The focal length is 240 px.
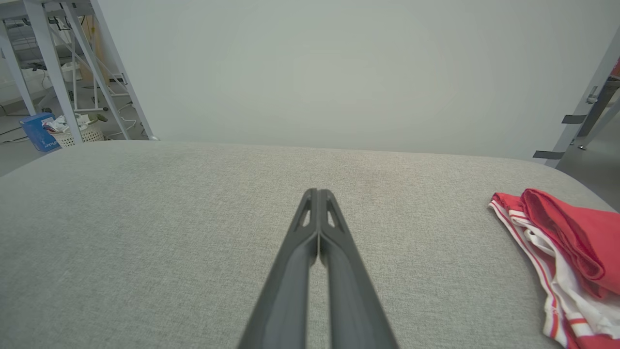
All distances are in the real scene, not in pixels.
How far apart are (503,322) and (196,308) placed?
25.7 cm

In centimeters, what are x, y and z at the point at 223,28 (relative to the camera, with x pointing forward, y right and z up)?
(57.2, -20.8, 35.4)

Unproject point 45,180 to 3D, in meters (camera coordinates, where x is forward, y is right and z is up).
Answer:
(0.397, -0.461, -0.011)

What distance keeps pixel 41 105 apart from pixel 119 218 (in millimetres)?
2976

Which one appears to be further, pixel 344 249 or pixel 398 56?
pixel 398 56

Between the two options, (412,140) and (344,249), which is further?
(412,140)

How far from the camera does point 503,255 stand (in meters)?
0.24

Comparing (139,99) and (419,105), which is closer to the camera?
(419,105)

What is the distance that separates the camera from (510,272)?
22.0 centimetres

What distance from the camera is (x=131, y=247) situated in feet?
0.86

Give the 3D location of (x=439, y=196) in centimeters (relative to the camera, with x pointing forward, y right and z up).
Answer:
(31.9, 17.7, -3.0)

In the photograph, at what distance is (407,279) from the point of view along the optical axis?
218 millimetres

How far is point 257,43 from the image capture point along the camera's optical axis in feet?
1.88

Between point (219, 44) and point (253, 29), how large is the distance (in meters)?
0.10

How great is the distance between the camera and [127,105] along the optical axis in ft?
6.81

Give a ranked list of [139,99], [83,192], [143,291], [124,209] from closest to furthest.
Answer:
[143,291]
[124,209]
[83,192]
[139,99]

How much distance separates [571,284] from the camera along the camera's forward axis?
188mm

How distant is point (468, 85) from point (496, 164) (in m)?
0.22

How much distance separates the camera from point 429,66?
0.51 metres

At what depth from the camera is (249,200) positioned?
1.044 ft

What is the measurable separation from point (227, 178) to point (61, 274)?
0.21 metres

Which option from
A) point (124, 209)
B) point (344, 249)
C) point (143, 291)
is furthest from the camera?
point (124, 209)

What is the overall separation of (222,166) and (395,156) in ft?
1.00
